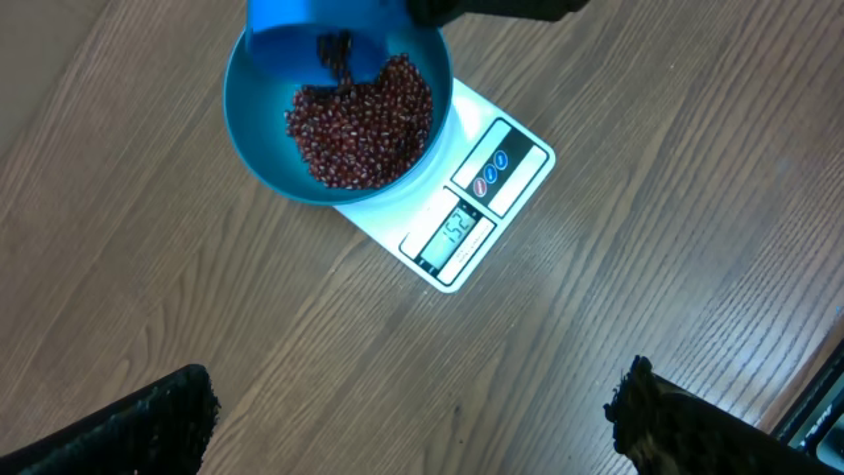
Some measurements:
What distance is the bowl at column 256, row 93 from the robot's fingertips (cm)? Tell me briefly.
It's 31.1 cm.
What about the white scale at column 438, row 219, within 50 cm of the jaw tips?
Yep
Current distance from fingertips to the blue scoop at column 285, row 21 (cm)? Tell me briefly.
My estimate: 21.0 cm.
